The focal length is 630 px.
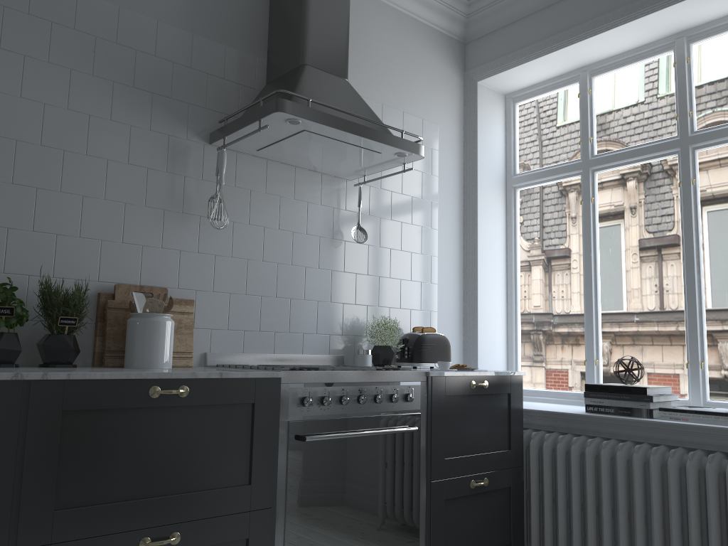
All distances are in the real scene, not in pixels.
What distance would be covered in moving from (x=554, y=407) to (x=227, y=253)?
1983 millimetres

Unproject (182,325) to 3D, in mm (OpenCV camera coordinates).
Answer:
(-758, 221, 2632)

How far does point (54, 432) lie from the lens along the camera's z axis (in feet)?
5.87

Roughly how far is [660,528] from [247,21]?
299 cm

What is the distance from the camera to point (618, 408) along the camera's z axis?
3.06 meters

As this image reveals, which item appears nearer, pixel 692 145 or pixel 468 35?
pixel 692 145

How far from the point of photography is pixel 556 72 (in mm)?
3921

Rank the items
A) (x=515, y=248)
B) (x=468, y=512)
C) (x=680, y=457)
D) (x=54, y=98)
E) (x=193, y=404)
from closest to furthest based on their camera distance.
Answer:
(x=193, y=404)
(x=54, y=98)
(x=680, y=457)
(x=468, y=512)
(x=515, y=248)

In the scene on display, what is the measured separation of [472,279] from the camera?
3938mm

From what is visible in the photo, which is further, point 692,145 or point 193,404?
point 692,145

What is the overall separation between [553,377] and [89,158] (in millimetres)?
2827

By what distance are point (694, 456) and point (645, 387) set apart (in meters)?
0.39

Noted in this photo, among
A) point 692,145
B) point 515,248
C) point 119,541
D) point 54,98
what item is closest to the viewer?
point 119,541

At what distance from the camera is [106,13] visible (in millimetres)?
2613

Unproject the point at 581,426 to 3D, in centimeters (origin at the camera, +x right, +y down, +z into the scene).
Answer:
(109, 76, 314)

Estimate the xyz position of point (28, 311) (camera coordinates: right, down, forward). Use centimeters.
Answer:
(-118, 13, 222)

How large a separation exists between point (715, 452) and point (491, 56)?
8.51 ft

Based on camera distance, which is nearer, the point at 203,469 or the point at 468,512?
the point at 203,469

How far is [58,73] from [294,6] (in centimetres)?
111

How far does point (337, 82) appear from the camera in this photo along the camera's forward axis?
2963 millimetres

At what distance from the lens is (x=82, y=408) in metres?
1.84

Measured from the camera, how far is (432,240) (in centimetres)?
381

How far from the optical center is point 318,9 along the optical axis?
295cm
